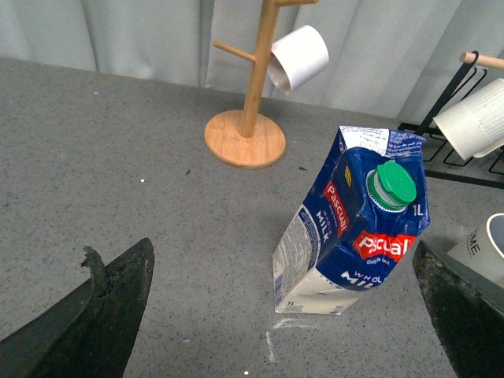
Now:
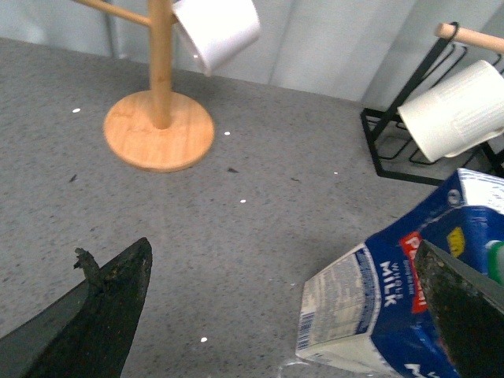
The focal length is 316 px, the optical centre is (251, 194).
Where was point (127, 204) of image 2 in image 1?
[229, 190]
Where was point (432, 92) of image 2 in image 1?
[461, 104]
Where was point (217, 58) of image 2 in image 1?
[298, 82]
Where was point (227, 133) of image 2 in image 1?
[294, 142]
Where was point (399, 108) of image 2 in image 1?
[434, 118]
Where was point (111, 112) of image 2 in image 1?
[208, 125]
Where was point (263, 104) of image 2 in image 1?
[318, 121]
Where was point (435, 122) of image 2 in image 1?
[464, 126]
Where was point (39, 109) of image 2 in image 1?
[156, 124]
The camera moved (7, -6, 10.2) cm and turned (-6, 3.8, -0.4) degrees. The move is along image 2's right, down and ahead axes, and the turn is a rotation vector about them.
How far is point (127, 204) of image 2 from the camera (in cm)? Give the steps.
Same point in image 1: (229, 190)
Lens distortion: small
With the camera's turn undone = (229, 190) rotated by (6, -3.8, 0.4) degrees = (208, 156)
Shift in x = 208 − 127 = 81 px
Pixels from centre = 208 − 251 = -43 px
Depth = (focal length × move right − pixels from centre × move ahead) ÷ shift = (316 × 7 − (-43) × 10.2) ÷ 81 = (2212 − (-438.6)) ÷ 81 = 2650.6 ÷ 81 = 32.7 cm
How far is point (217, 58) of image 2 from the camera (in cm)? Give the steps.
Same point in image 1: (298, 82)
Lens distortion: small
With the camera's turn undone = (298, 82) rotated by (6, -3.8, 0.4) degrees = (279, 45)
Shift in x = 279 − 217 = 62 px
Pixels from centre = 279 − 251 = 28 px
Depth = (focal length × move right − pixels from centre × move ahead) ÷ shift = (316 × 7 − 28 × 10.2) ÷ 62 = (2212 − 285.6) ÷ 62 = 1926.4 ÷ 62 = 31.1 cm
